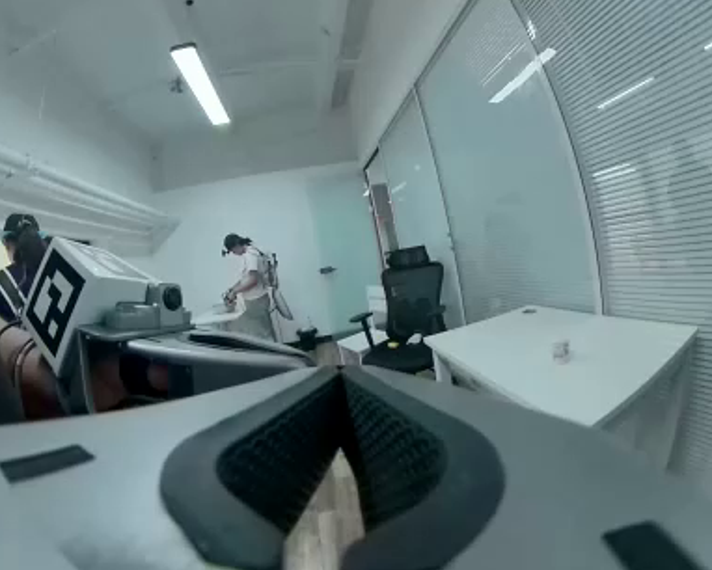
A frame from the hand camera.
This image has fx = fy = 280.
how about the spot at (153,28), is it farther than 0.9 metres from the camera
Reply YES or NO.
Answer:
YES.
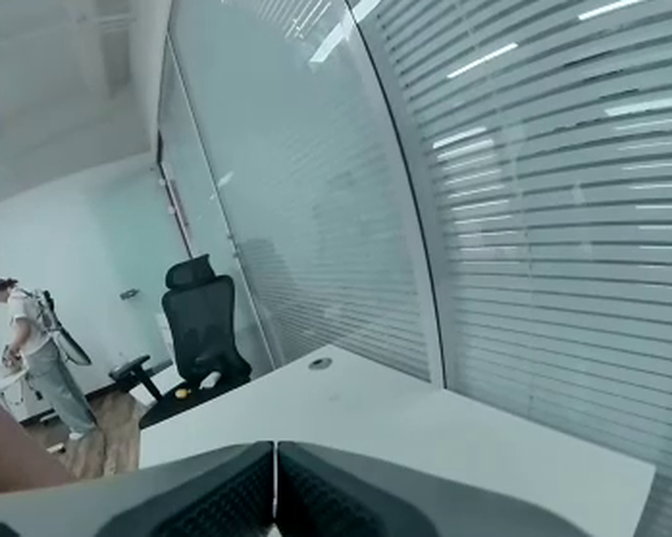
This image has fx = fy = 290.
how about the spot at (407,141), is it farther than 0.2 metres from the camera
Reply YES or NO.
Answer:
YES.
